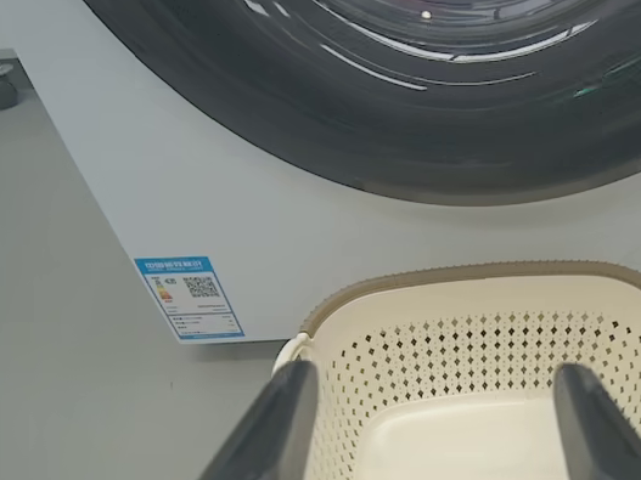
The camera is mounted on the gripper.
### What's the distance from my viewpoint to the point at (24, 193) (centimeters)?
About 96.6 cm

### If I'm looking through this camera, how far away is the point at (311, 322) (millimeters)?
About 435 mm

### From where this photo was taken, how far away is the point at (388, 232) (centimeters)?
About 49.0 cm

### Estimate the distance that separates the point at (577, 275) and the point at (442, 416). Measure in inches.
About 7.0 in

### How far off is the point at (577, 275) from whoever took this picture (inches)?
About 17.2 in

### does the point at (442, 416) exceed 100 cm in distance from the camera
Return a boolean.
False

